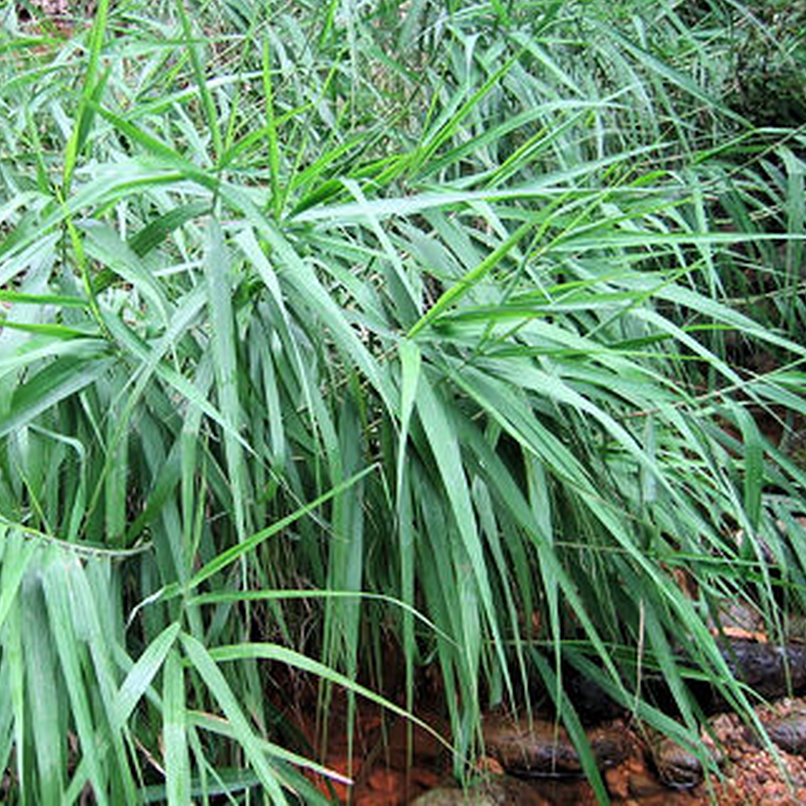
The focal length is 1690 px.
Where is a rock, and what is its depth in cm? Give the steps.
Position in the image: (548, 746)
Edges: (483, 739), (626, 752)
Apparent span = √((626 - 483)² + (752 - 739)²) = 144 px
Actual span ≈ 14.0 cm
Distance = focal length · actual span / apparent span = 1690 · 14.0 / 144 = 164.3 cm
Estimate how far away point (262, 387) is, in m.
1.399
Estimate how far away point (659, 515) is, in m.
1.489
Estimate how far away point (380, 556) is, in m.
1.468
